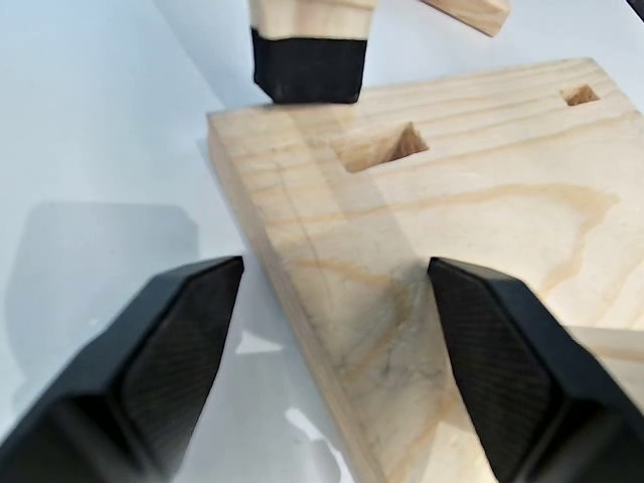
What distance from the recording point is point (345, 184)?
4.38 inches

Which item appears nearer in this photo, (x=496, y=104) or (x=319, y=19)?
(x=319, y=19)

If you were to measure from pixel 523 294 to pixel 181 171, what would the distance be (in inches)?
5.30

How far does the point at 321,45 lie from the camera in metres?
0.11

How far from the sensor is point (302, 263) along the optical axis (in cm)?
9.6

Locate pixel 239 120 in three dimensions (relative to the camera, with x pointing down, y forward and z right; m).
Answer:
(-0.052, 0.116, -0.033)

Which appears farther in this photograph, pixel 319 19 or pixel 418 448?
pixel 319 19

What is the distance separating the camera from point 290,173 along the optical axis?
0.11 meters

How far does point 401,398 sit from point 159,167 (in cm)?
13.1

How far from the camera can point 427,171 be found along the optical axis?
0.12 meters

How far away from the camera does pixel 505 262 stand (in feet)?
0.36

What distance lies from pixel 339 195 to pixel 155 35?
0.487 feet

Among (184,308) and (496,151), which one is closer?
(184,308)

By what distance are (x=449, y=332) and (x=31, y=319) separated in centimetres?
13.2

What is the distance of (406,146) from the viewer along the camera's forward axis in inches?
5.27

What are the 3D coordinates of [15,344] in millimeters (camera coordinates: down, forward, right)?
(28, 96, -99)

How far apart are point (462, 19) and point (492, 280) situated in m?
0.25

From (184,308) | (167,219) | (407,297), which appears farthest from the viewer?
(167,219)

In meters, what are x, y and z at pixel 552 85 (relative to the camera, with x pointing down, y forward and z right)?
(-0.092, 0.163, 0.121)

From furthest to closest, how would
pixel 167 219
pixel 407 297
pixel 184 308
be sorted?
pixel 167 219, pixel 407 297, pixel 184 308

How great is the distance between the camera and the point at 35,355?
0.316ft

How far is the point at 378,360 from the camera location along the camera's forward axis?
88 mm

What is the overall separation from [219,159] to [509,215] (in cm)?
11.6
